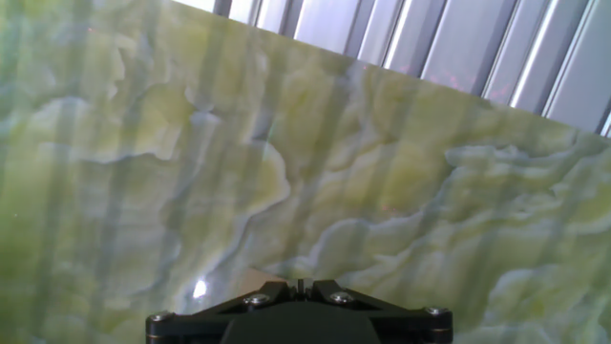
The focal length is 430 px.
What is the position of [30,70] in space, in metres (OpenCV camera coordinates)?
(-0.171, -0.060, 0.266)

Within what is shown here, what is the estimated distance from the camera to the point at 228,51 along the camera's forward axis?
0.259 metres

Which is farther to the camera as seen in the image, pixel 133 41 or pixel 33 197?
pixel 33 197

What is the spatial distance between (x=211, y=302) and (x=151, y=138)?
0.120 m

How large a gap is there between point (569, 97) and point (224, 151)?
0.695 ft

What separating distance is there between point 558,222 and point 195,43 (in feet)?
0.826

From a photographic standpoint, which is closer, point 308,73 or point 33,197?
point 308,73

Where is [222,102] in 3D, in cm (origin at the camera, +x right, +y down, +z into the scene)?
(-5.3, -4.0, 26.6)

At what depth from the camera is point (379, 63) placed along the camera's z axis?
258 millimetres

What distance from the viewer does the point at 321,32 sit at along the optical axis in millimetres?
255

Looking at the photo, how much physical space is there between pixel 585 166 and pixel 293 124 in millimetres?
182

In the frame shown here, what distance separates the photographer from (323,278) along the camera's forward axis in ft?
0.958

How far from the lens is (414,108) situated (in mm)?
263

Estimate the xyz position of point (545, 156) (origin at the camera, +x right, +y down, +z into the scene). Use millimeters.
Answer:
(146, -7, 266)

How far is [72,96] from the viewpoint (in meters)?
0.269

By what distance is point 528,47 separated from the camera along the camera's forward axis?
0.831 feet

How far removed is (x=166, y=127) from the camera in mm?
271

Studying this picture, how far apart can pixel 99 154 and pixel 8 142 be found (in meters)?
0.060

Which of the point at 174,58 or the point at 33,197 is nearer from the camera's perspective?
the point at 174,58

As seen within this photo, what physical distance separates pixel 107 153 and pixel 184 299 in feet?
0.367

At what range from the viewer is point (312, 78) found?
0.261 metres
